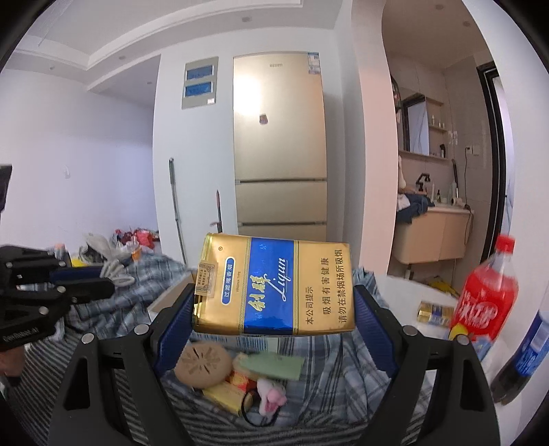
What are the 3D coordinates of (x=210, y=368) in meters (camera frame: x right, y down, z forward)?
(-0.080, 0.177, 0.216)

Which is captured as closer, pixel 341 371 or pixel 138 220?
pixel 341 371

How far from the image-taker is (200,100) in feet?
4.928

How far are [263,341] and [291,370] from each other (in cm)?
8.2

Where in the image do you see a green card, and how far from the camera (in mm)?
[271,365], 227 mm

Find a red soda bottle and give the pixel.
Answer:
[487,298]

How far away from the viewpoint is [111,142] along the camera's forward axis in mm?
2225

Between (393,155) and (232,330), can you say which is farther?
(393,155)

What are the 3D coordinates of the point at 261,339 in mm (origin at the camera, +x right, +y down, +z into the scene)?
(-19, 167, 289)

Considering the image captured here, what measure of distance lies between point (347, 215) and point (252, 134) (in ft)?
3.173

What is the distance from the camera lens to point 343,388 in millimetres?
211

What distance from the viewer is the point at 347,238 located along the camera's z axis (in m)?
1.592

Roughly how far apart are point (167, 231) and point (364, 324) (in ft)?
6.648

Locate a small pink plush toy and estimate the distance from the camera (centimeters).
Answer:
[271, 397], 18.4 centimeters

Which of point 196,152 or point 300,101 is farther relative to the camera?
point 196,152

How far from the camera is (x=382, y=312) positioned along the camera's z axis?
0.079 m

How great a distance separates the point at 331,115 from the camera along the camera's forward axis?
4.967 ft

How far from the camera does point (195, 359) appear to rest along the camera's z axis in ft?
0.759

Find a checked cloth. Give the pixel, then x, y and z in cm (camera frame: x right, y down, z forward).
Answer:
[342,370], at (9.5, 19.5, 23.1)

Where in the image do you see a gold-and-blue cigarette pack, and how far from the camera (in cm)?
(274,284), 10.5 cm

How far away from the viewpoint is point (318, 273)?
0.358 ft

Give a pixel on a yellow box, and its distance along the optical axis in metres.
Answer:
[224, 394], 0.191 metres

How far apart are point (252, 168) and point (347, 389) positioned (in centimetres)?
111.3
